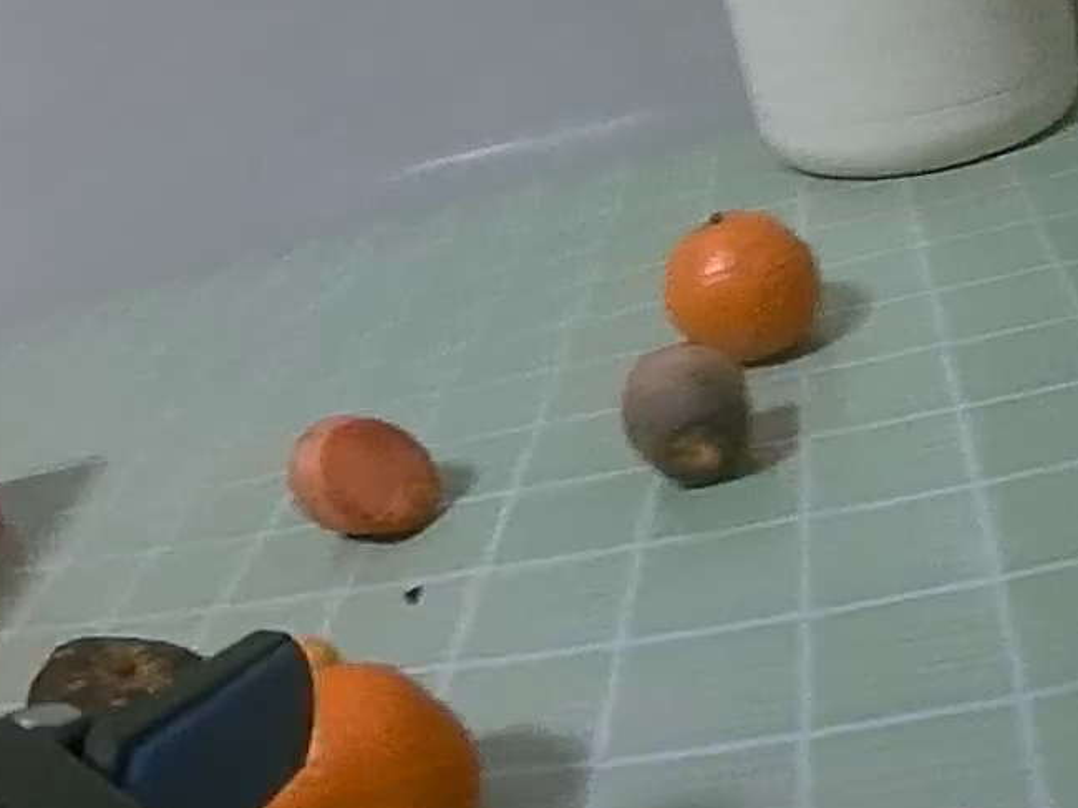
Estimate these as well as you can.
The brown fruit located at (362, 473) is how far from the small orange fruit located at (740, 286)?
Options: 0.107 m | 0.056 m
0.107 m
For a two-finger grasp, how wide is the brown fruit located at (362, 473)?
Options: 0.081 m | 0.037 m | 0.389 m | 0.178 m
0.037 m
